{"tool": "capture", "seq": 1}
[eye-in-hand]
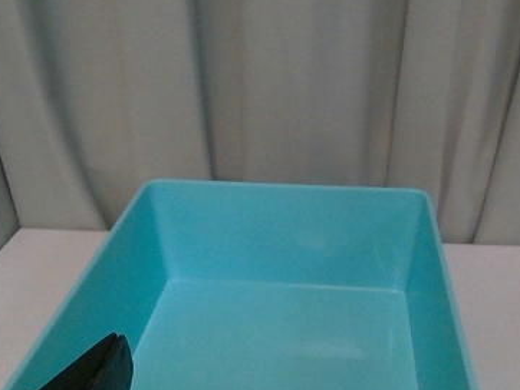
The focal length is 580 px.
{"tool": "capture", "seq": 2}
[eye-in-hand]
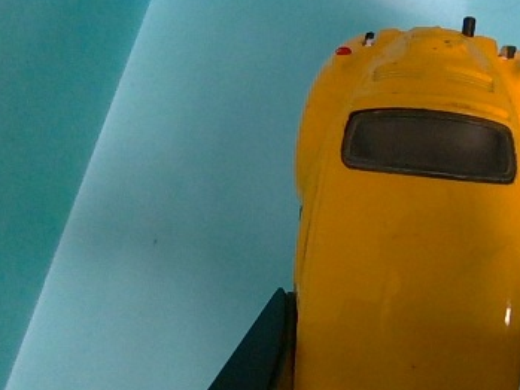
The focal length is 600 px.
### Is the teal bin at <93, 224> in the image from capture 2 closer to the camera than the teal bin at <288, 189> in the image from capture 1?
yes

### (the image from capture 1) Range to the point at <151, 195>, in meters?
0.494

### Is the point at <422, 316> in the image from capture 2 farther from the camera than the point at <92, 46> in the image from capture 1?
no

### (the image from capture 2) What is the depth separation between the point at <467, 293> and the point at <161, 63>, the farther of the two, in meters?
0.135

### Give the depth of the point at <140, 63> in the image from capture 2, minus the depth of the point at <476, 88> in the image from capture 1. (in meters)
-0.263

